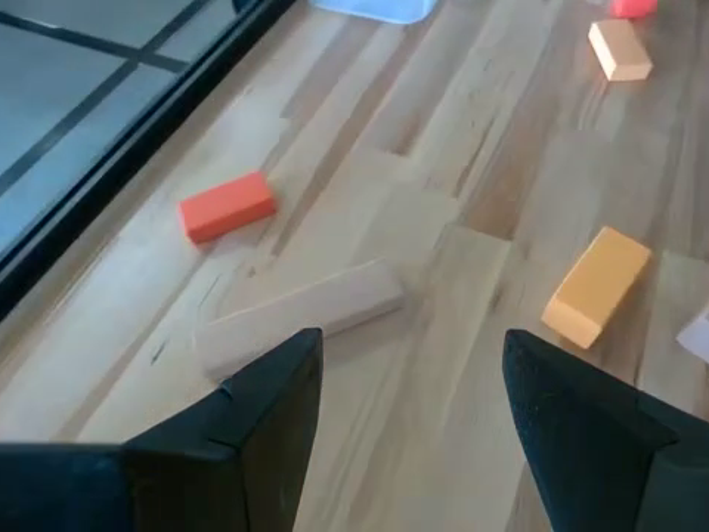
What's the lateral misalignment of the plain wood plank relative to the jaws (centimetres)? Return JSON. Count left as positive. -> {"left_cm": 5.5}
